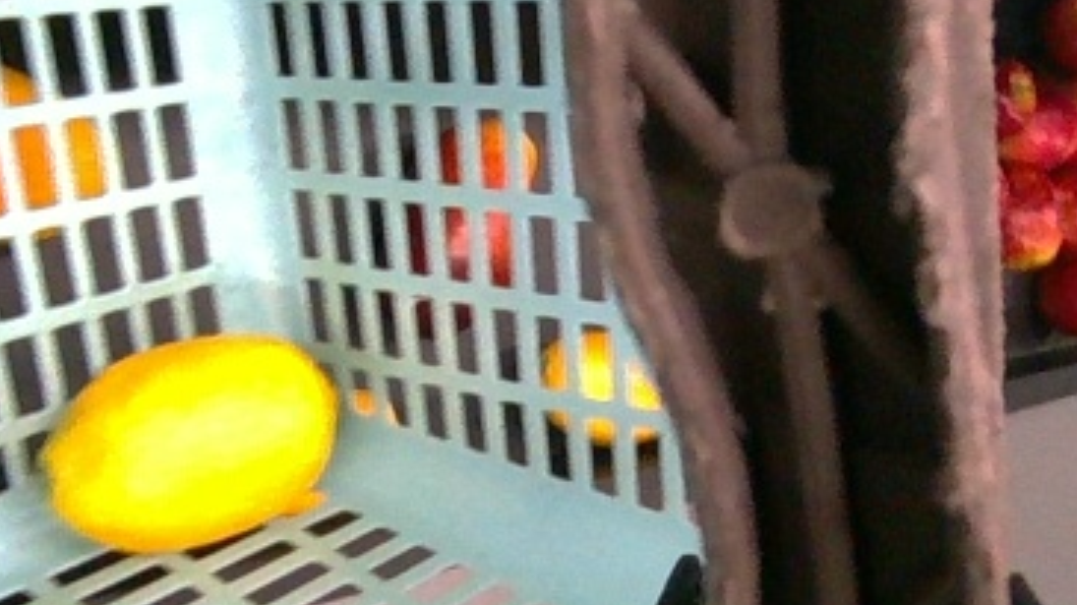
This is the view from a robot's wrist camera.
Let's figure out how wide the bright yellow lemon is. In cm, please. 5
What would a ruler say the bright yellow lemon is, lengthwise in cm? 8
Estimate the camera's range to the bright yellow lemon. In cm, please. 31
